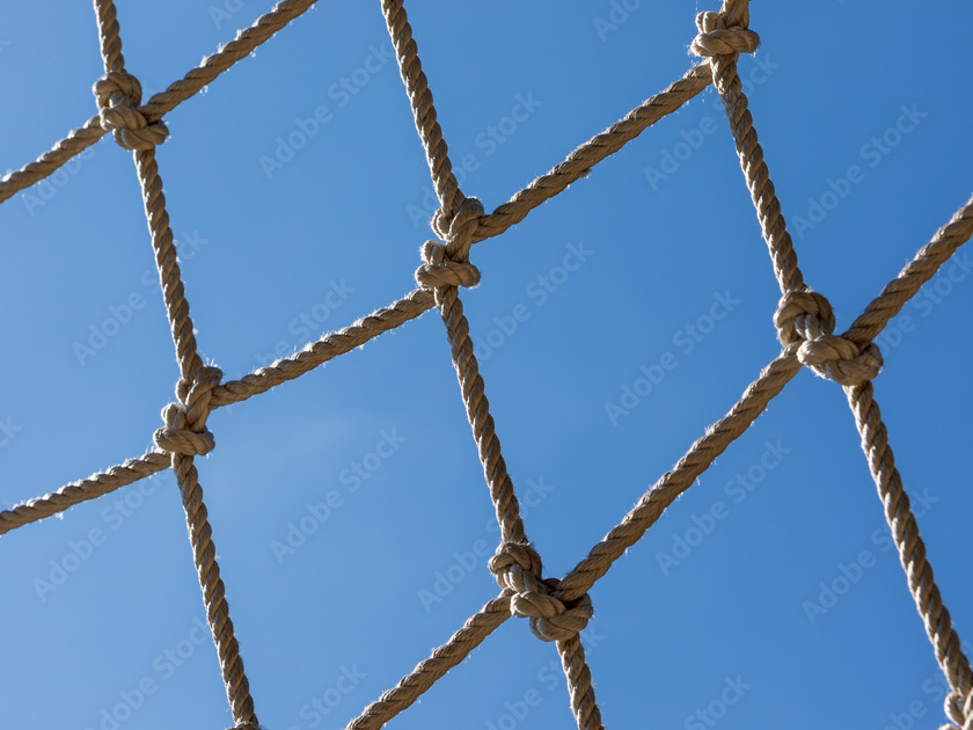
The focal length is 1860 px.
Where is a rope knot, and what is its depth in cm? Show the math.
Pixel: (538, 593)
Endpoints: (497, 550), (576, 635)
Size in the image = √((576 - 497)² + (635 - 550)²) = 116 px
True size ≈ 5.8 cm
Distance from the camera = focal length · true size / size in the image = 1860 · 5.8 / 116 = 93.0 cm
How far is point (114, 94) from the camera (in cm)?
114.7
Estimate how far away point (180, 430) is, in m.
1.07
